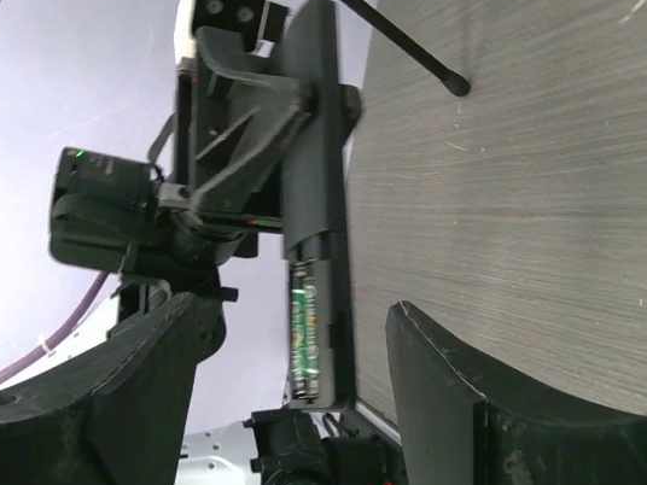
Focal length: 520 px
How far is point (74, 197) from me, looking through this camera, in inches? Close to 11.7 inches.
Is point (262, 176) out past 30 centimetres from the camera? No.
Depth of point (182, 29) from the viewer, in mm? Estimated at 297 millimetres.
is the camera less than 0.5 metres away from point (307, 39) Yes.
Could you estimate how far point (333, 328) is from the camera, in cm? That's 16.1 centimetres.
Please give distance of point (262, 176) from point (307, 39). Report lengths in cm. That's roughly 5.5 centimetres.
